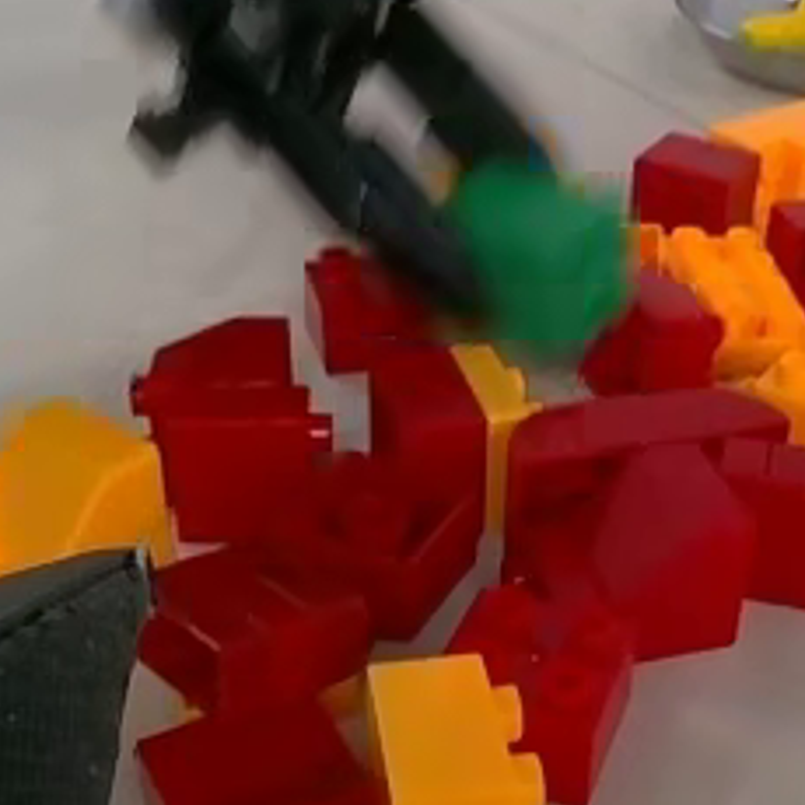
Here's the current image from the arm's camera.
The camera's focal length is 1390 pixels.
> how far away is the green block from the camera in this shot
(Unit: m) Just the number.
0.307
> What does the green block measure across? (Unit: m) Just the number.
0.034
